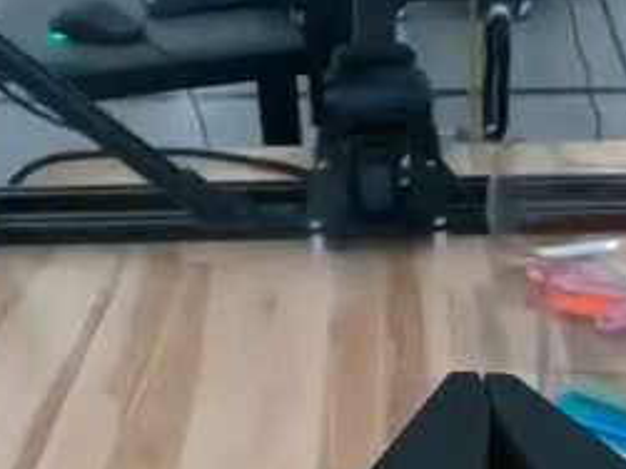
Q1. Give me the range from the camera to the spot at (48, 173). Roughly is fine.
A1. 33 in

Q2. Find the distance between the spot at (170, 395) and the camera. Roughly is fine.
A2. 23 in

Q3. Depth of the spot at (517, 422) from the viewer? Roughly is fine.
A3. 3 in

